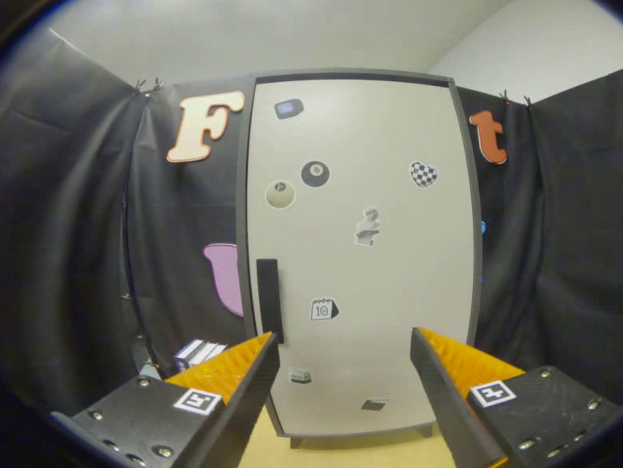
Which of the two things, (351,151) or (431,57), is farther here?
(431,57)

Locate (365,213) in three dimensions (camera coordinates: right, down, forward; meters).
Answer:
(0.078, -0.034, 0.375)

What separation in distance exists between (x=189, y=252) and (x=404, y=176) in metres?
0.774

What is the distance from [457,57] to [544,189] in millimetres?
1381

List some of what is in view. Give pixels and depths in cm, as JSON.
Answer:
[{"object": "dark vertical handle", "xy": [268, 298], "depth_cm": 35.1}, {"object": "tall white cabinet", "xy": [359, 255], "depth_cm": 37.4}]

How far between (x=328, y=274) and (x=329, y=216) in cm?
9.6

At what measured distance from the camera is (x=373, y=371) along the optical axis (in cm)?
36.7

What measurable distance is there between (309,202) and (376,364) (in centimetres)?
31.7

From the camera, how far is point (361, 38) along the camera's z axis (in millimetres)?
1451

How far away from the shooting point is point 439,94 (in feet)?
1.214

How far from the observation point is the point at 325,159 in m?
0.383

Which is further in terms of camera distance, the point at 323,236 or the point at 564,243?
the point at 564,243

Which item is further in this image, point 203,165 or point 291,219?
point 203,165

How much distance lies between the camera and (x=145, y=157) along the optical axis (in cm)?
86.8

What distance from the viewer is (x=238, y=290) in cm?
83.9

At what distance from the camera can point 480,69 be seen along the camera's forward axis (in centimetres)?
109.7

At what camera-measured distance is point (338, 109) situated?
385mm

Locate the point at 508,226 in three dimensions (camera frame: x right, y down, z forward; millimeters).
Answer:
(862, -38, 914)
